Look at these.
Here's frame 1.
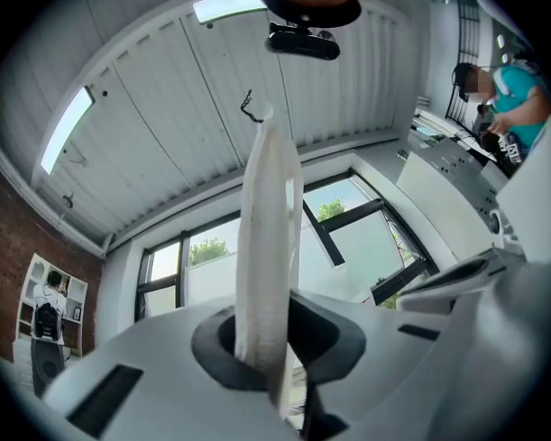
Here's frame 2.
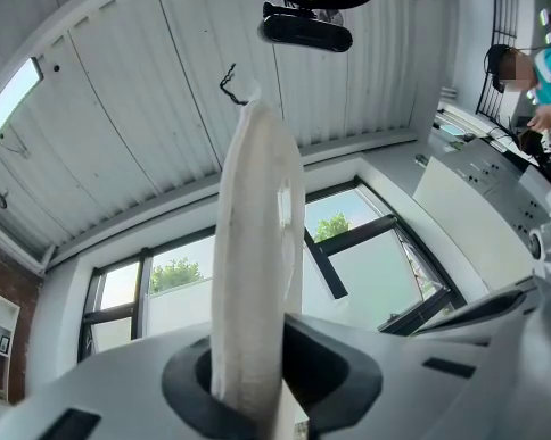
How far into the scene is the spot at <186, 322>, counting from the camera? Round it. Depth: 1.2 meters.
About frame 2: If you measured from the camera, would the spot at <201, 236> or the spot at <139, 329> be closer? The spot at <139, 329> is nearer the lens.
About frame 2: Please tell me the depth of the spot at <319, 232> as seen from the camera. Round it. Roughly 1.7 meters.
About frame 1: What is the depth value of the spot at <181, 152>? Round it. 1.3 meters, roughly.
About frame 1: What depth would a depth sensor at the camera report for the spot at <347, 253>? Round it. About 1.3 meters.
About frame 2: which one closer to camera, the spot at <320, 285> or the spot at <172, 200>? Going with the spot at <320, 285>.
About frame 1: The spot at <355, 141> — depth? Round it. Around 1.6 meters.
